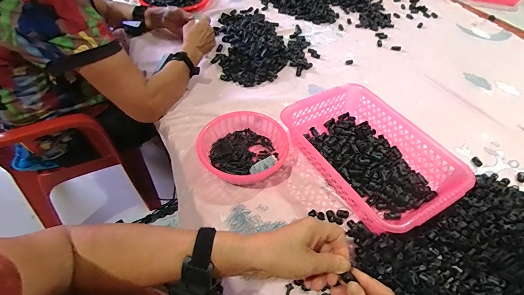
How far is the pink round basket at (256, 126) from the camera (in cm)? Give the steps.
Opposite edges: (195, 147), (289, 147)
Physical size ≈ 18.6 cm
Size in the image = 289 - 195 = 94 px
Focal length ≈ 290 px
Distance = focal length * physical size / size in the image = 290 * 18.6 / 94 = 57.4 cm
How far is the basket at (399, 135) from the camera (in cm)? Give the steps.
Opposite edges: (323, 90), (434, 216)
Physical size ≈ 31.9 cm
Size in the image = sqrt((434 - 323)^2 + (216 - 90)^2) = 168 px
Distance = focal length * physical size / size in the image = 290 * 31.9 / 168 = 55.1 cm
